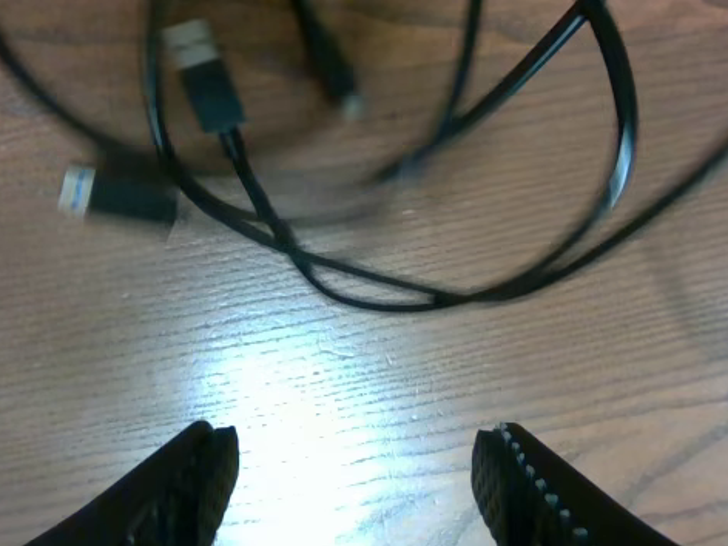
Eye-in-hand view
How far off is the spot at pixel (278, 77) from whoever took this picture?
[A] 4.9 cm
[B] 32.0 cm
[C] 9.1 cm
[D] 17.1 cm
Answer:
D
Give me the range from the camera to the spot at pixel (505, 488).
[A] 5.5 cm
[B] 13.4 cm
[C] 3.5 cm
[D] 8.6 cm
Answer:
D
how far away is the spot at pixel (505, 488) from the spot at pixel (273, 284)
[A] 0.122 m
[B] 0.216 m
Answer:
A
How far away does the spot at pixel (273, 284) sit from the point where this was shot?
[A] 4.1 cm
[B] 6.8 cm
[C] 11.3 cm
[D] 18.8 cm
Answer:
D
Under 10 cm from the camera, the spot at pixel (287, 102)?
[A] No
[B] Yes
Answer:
A
